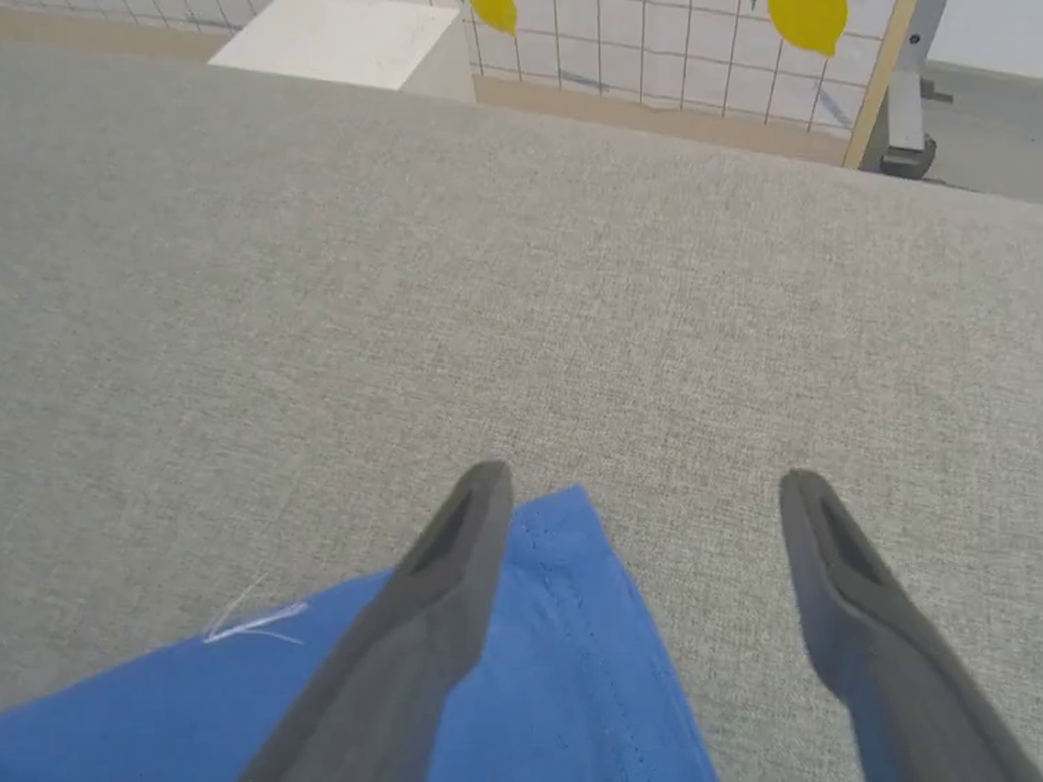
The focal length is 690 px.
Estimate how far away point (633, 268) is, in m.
0.243
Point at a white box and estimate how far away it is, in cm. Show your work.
Position in the image: (341, 37)
Endpoints: (249, 24), (467, 55)
Size in pixels = √((467 − 249)² + (55 − 24)²) = 220 px
Real size ≈ 24.3 cm
Distance from the camera = focal length × real size ÷ size in pixels = 690 × 24.3 ÷ 220 = 76.2 cm
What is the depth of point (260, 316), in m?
0.223
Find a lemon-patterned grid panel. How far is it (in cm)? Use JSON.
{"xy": [632, 22], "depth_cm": 72.1}
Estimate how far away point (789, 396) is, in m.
0.212
